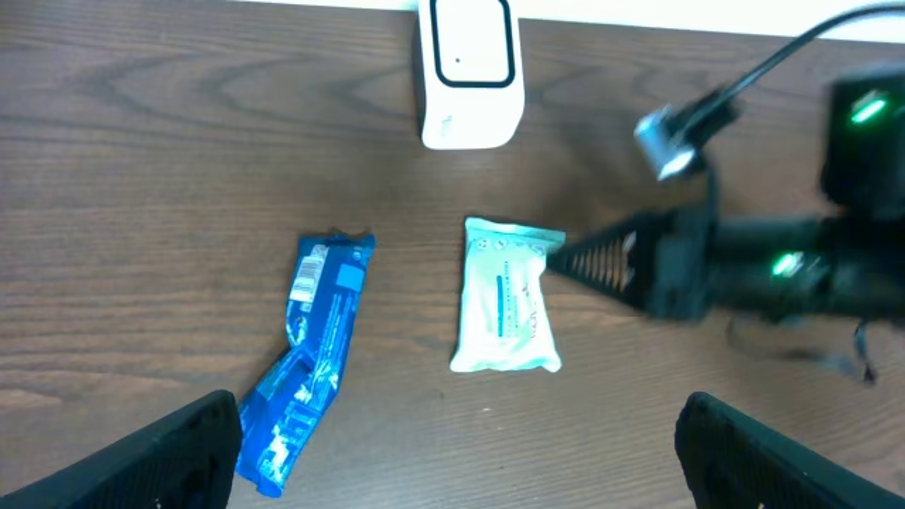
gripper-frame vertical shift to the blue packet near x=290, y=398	14.9 centimetres down
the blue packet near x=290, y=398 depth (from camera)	30.7 centimetres
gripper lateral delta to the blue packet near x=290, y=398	11.1 centimetres left
